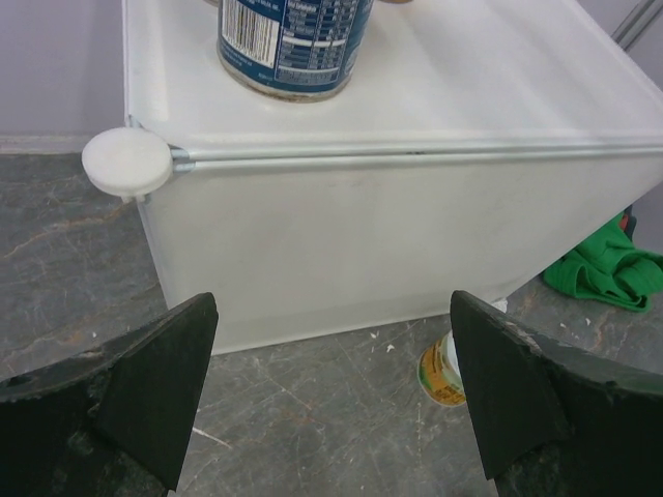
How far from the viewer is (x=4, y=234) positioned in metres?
0.46

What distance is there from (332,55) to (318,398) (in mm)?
352

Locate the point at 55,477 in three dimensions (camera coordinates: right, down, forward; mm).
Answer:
(-47, 38, 67)

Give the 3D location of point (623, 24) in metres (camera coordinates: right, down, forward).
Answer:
(0.478, -0.374, 0.670)

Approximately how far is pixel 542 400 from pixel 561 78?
0.31m

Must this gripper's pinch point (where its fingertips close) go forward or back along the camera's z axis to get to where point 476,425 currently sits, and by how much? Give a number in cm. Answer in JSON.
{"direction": "back", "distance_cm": 2.8}

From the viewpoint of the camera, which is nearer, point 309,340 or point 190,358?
point 190,358

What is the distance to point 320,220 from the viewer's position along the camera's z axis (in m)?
0.26

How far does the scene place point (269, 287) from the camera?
323 mm

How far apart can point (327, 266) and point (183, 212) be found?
131 mm

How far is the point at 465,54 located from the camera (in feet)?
0.99

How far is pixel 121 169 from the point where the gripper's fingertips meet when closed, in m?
0.11

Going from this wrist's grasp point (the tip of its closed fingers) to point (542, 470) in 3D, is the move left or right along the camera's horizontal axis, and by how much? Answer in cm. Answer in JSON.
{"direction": "right", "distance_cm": 4.5}

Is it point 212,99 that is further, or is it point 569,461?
point 212,99

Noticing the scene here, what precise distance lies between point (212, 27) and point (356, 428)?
15.49 inches

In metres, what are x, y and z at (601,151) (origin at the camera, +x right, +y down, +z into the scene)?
(0.183, -0.067, 0.278)

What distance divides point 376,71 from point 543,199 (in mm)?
163

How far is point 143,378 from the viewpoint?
9.2cm

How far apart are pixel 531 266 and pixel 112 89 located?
21.52 inches

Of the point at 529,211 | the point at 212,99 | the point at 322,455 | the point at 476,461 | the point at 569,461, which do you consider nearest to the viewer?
the point at 569,461

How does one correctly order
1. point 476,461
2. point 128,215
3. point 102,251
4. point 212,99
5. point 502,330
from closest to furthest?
point 502,330 < point 212,99 < point 476,461 < point 102,251 < point 128,215

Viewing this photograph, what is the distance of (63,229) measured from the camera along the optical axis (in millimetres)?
479

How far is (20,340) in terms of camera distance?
40.7 centimetres

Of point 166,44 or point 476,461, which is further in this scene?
point 476,461

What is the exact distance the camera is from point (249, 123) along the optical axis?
8.36 inches

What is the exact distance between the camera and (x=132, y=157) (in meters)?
0.18

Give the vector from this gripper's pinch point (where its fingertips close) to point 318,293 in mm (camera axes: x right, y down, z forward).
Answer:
(-15, 21, 213)
